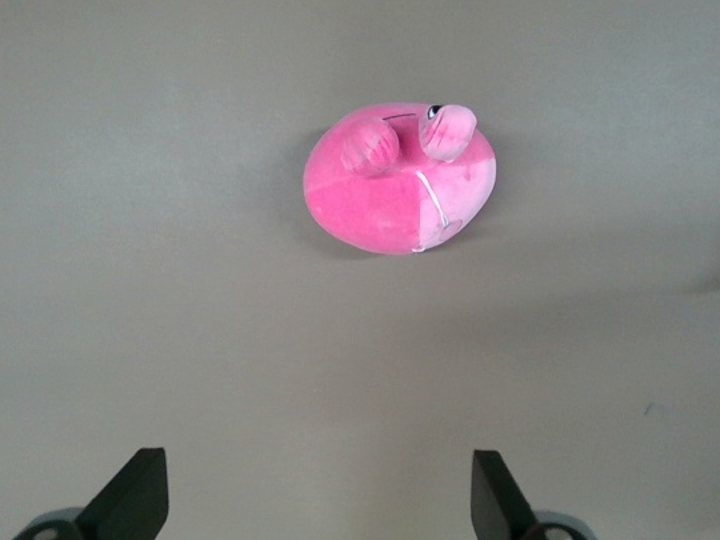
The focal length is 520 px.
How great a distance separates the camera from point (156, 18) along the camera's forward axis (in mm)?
574

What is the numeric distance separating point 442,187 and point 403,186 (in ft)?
0.114

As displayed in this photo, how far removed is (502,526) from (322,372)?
0.525 m

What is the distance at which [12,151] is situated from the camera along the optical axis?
594 mm

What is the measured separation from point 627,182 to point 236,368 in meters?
0.513

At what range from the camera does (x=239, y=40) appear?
57.8 centimetres

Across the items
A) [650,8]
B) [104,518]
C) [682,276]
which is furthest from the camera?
[682,276]

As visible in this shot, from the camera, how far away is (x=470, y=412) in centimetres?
64.0

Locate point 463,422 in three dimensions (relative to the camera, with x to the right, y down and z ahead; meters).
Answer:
(0.129, 0.190, 0.642)

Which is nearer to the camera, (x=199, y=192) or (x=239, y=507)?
(x=199, y=192)

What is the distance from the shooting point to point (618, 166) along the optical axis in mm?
597

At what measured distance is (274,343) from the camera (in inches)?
24.73

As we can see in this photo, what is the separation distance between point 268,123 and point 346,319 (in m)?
0.245

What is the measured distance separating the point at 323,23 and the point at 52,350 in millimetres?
507

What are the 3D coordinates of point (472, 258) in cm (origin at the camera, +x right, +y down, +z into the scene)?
(13.3, -1.4, 61.3)

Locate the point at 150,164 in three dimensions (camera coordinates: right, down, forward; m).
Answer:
(-0.243, -0.122, 0.597)

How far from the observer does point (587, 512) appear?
659mm

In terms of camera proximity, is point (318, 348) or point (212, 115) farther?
point (318, 348)

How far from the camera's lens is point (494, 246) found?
0.611 m

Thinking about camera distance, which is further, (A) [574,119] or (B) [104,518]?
(A) [574,119]

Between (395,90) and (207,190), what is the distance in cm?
24.3

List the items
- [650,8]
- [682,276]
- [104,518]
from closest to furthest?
[104,518]
[650,8]
[682,276]

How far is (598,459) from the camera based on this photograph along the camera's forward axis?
64.9cm
